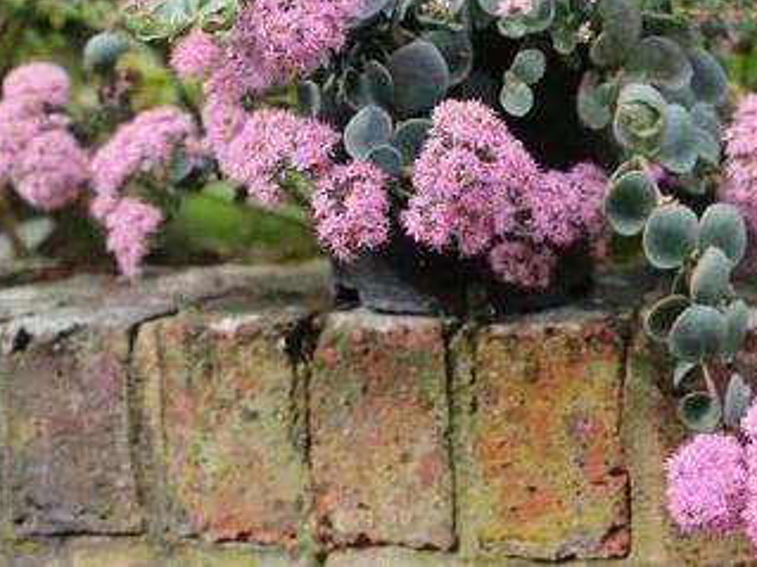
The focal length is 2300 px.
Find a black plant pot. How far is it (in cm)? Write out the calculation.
Location: (452, 283)
Edge pixels: (333, 276), (589, 285)
Span in the image = √((589 - 333)² + (285 - 276)²) = 256 px
Actual span ≈ 14.2 cm
Distance from the camera = focal length · actual span / span in the image = 2300 · 14.2 / 256 = 127.6 cm
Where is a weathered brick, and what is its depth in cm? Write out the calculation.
Location: (77, 404)
Edge pixels: (41, 532), (112, 276)
Span in the image = √((112 - 41)² + (532 - 276)²) = 266 px
Actual span ≈ 15.0 cm
Distance from the camera = focal length · actual span / span in the image = 2300 · 15.0 / 266 = 129.7 cm
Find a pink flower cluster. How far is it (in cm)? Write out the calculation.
Location: (499, 198)
Edge pixels: (421, 155), (592, 243)
Span in the image = √((592 - 421)² + (243 - 155)²) = 192 px
Actual span ≈ 10.0 cm
Distance from the camera = focal length · actual span / span in the image = 2300 · 10.0 / 192 = 119.8 cm
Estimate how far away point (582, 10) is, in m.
1.25
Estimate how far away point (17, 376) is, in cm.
130.2
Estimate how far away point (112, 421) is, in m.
1.29
